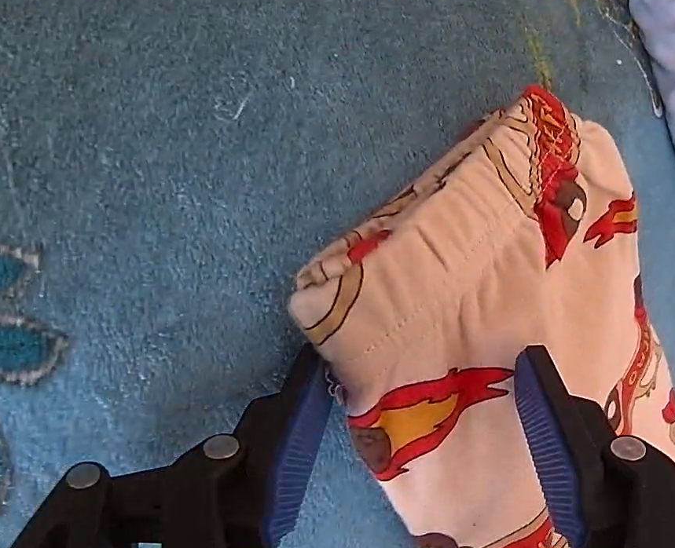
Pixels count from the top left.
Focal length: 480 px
(1) Tell me the distance from the viewpoint to the beige flame-print cotton trousers at x=477, y=288. Tell me briefly.
Solution: Looks like 128 mm.
(2) What is the distance between the beige flame-print cotton trousers at x=477, y=288 and the teal floral plush blanket at x=60, y=68, measured point to point? Tell me briefly.
Solution: Straight line: 122 mm.
(3) what depth is the surface at x=426, y=346 at
Tell me briefly.
Solution: The depth is 121 mm.
